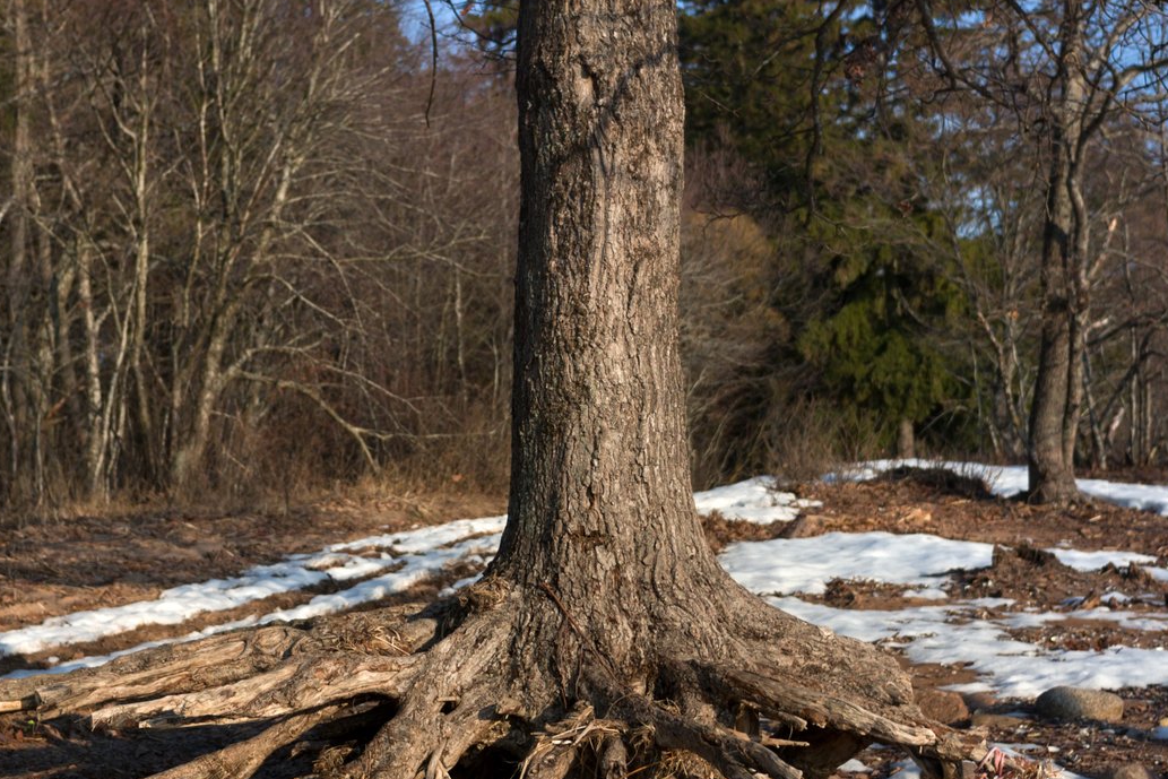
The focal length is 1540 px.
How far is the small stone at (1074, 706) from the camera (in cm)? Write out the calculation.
Edge pixels: (1035, 702), (1124, 705)
True span: about 39.0 cm
Span in pixels = sqrt((1124 - 1035)^2 + (705 - 702)^2) = 89 px
Distance = focal length * true span / span in pixels = 1540 * 39.0 / 89 = 674.8 cm
